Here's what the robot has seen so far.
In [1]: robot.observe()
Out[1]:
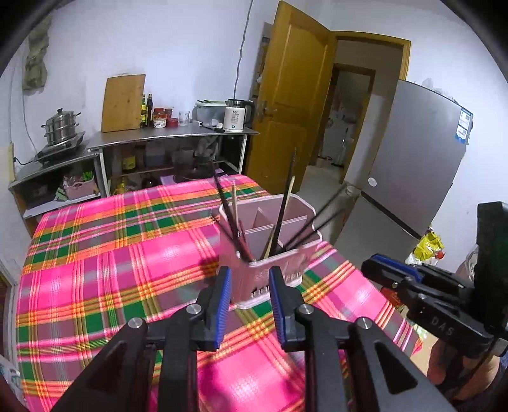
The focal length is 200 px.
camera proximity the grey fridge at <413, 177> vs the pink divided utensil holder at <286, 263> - the pink divided utensil holder
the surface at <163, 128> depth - 1205 mm
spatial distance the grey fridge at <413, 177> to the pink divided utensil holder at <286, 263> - 977 mm
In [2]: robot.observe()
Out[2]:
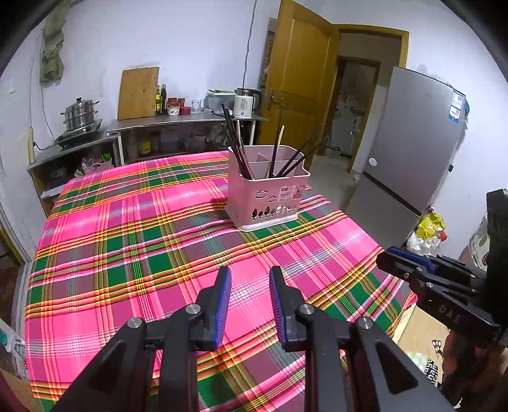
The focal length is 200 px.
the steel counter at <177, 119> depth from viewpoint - 1149 mm
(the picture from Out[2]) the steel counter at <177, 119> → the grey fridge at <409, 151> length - 1485 mm
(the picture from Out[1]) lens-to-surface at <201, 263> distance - 356 mm
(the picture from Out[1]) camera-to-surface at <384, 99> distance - 1830 mm
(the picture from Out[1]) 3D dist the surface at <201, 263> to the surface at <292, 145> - 1715 mm
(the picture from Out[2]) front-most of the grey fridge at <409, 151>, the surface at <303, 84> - the grey fridge at <409, 151>
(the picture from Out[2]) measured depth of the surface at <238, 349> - 207 mm
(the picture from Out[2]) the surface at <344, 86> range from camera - 2658 mm
